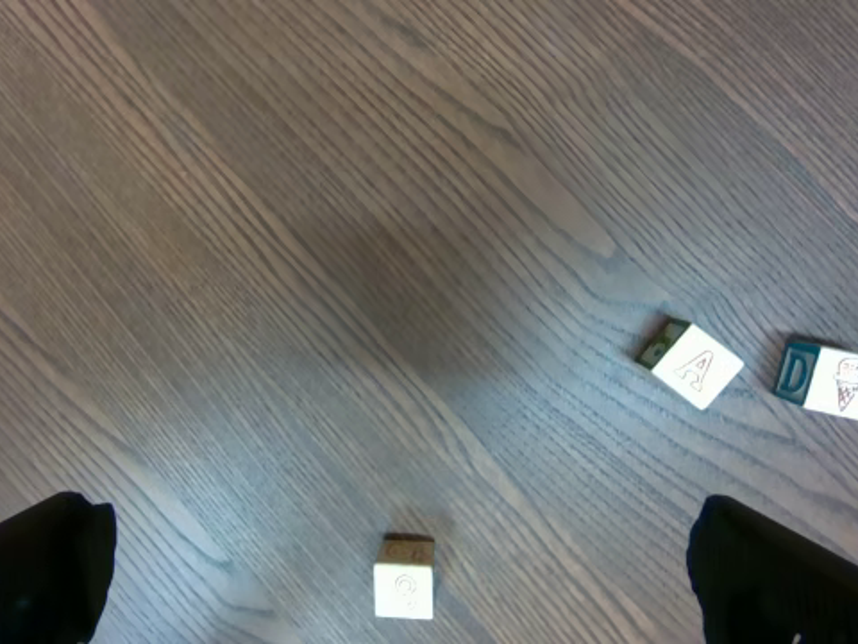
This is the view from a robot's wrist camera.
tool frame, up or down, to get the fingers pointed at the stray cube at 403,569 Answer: down
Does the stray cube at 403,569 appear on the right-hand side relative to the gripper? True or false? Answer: true
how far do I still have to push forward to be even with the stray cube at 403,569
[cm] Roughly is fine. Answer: 14
